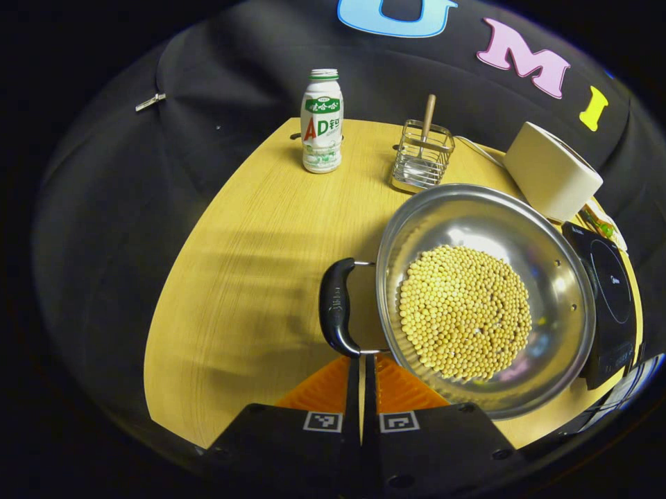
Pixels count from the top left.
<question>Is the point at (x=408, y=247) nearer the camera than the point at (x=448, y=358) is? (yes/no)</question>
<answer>No.</answer>
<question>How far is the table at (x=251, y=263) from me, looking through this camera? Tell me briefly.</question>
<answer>I'd estimate 23.7 centimetres.</answer>
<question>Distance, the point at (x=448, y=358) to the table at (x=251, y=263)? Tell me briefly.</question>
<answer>Somewhere around 23.2 centimetres.</answer>
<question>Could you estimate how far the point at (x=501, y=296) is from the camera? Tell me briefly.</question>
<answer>It's roughly 19.8 centimetres from the lens.</answer>
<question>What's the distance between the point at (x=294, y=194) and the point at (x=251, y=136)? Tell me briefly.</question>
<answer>Estimated: 43.2 centimetres.</answer>
